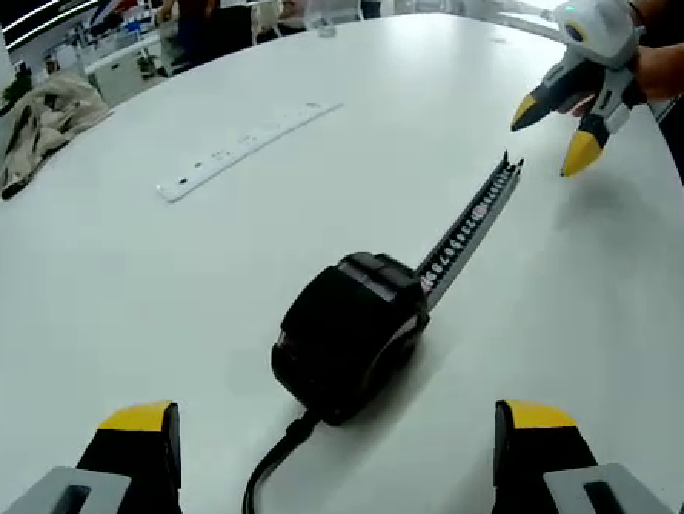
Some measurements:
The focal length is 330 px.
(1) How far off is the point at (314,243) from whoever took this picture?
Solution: 27.2 cm.
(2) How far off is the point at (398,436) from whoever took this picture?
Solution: 16.8 cm.
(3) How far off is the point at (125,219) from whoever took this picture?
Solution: 31.8 cm.
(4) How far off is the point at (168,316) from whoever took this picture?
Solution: 23.1 cm.
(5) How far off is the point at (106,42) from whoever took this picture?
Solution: 310.4 cm.
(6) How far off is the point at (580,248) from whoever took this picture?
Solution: 24.8 cm.
